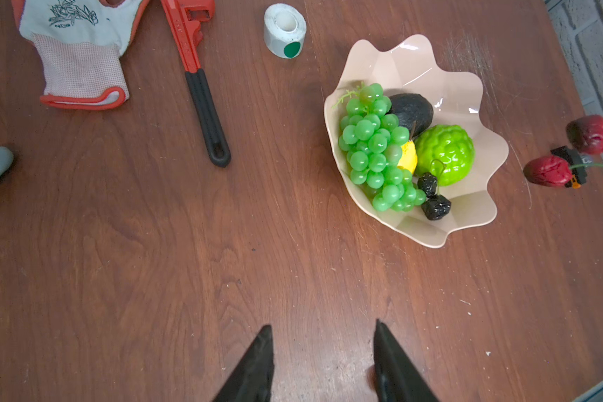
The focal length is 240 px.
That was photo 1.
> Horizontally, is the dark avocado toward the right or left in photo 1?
right
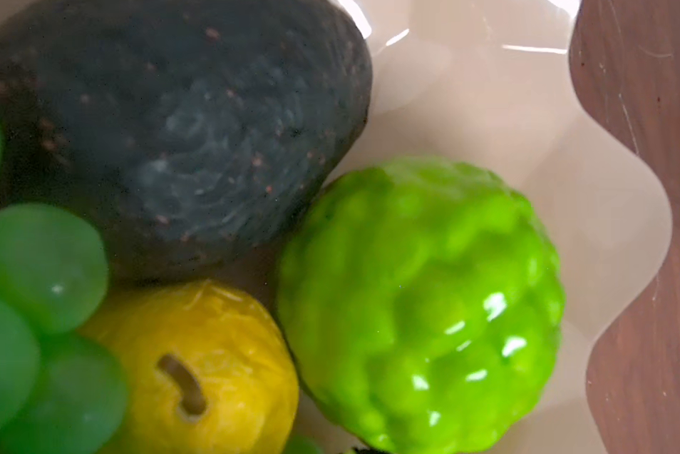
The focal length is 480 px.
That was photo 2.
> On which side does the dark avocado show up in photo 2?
left
